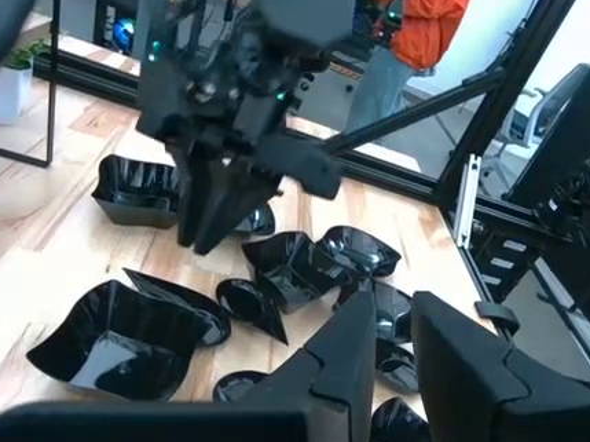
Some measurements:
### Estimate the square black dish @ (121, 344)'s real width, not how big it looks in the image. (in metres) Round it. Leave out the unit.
0.09

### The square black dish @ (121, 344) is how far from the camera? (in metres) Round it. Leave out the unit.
0.33

